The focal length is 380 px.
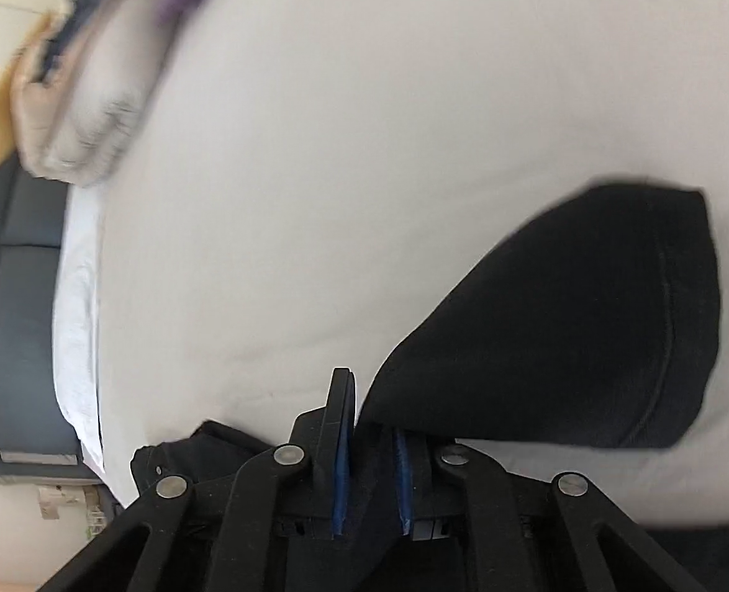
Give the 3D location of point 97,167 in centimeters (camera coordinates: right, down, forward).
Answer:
(-75.1, -35.2, 84.8)

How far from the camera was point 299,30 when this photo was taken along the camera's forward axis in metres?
0.382

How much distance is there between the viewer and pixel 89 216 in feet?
3.677

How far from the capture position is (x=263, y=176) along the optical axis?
1.269 feet

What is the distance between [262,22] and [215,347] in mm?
473

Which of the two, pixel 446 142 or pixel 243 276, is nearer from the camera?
pixel 446 142

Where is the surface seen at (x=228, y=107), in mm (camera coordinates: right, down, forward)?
(-196, -267, 481)

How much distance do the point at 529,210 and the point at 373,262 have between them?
0.116 m

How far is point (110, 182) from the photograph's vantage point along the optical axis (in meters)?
0.988

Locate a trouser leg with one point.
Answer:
(578, 329)

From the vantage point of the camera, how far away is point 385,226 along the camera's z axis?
26.6 centimetres

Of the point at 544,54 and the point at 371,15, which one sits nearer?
the point at 544,54

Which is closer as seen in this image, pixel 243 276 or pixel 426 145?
pixel 426 145

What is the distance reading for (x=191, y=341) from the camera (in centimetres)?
47.7

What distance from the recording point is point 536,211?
0.192 meters

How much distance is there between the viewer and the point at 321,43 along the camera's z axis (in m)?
0.346

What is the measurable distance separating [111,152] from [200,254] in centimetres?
64.3

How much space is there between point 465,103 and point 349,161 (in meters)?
0.107
